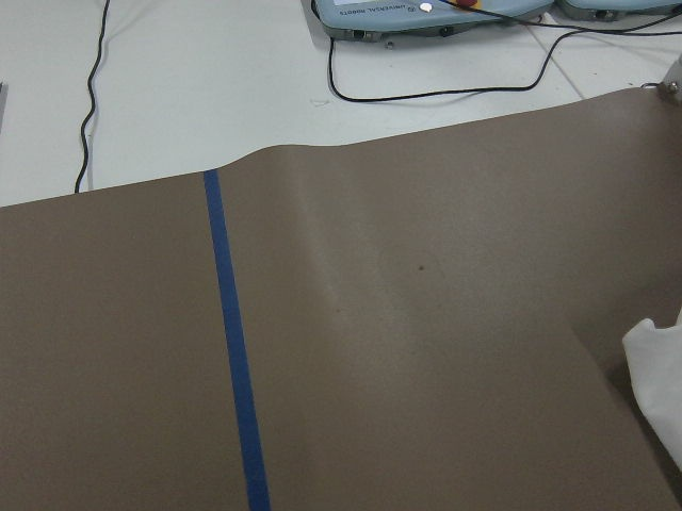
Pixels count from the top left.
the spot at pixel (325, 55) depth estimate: 599 mm
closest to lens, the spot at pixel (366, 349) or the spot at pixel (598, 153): the spot at pixel (366, 349)
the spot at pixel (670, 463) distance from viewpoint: 249 mm
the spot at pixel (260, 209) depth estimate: 338 mm
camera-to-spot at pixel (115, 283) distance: 307 mm
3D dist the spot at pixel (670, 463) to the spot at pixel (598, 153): 218 mm
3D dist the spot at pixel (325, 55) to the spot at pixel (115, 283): 410 mm
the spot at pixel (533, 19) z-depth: 635 mm
